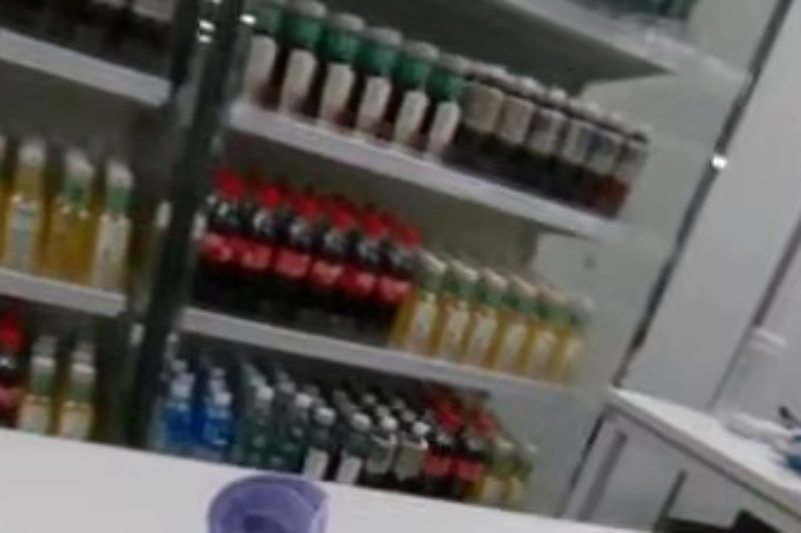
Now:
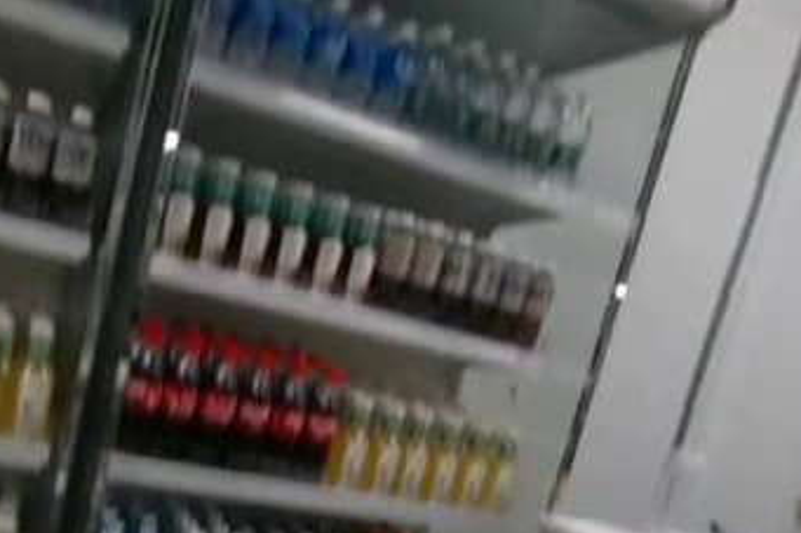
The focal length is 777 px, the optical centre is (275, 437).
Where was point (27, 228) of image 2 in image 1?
[107, 69]
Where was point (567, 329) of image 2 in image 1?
[656, 198]
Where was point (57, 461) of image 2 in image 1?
[133, 310]
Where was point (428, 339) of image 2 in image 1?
[507, 203]
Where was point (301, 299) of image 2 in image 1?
[381, 154]
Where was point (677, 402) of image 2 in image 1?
[763, 282]
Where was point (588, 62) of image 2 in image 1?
out of view
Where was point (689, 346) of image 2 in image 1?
[785, 222]
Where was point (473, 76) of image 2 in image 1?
out of view
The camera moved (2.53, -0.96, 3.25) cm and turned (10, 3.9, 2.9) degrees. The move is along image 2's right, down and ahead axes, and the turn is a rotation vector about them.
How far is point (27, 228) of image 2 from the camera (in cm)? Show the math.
Match in image 1: (107, 69)
Lens distortion: small
Without the rotation = (107, 69) rotated by (-10, -3.9, -2.9) degrees = (49, 229)
Shift in x = 49 - 27 = 22 px
Pixels from centre = 49 - 275 = -226 px
Depth = (focal length · move right - pixels from centre · move ahead) / shift = (777 · 2.53 - (-226) · 3.25) / 22 = (1965.81 - (-734.5)) / 22 = 2700.31 / 22 = 122.7 cm
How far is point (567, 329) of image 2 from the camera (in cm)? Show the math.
Match in image 1: (656, 198)
Lens distortion: small
Without the rotation = (656, 198) rotated by (-10, -3.9, -2.9) degrees = (571, 329)
Shift in x = 571 - 567 = 4 px, too small to triangulate
Depth by eye ≈ 162.8 cm
